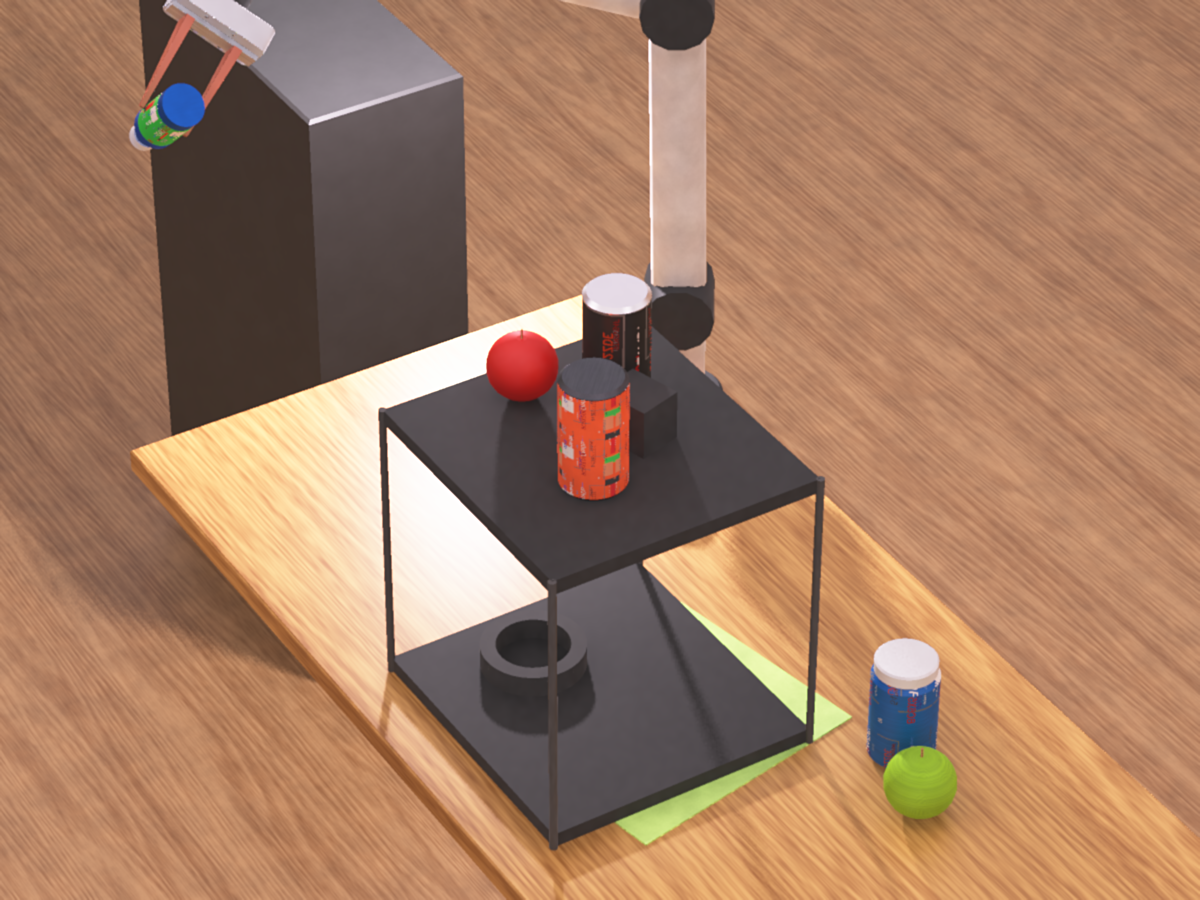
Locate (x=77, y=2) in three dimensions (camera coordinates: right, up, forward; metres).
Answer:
(-0.890, 0.762, 6.897)

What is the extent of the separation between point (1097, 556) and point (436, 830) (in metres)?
1.074

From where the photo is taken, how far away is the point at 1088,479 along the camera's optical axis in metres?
5.818

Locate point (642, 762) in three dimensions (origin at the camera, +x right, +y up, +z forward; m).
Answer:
(0.041, -0.303, 3.930)

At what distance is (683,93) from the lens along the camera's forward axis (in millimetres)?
4146

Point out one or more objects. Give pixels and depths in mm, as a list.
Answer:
- can (618,321): 3803 mm
- bottle (167,117): 4157 mm

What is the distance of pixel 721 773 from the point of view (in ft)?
12.905

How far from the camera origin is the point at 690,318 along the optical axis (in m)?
4.297

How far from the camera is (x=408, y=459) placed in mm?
4355

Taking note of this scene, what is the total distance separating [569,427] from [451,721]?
0.408m

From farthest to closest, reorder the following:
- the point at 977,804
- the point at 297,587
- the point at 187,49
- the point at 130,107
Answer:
the point at 130,107
the point at 187,49
the point at 297,587
the point at 977,804

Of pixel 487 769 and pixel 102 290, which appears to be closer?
pixel 487 769

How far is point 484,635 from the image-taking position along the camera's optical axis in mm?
4048

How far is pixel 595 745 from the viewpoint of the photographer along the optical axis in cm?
395.0

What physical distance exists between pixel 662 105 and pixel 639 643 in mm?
555

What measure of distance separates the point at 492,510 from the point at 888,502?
2.089 meters

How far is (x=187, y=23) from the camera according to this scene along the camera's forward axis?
4.243m

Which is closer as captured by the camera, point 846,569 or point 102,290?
point 846,569
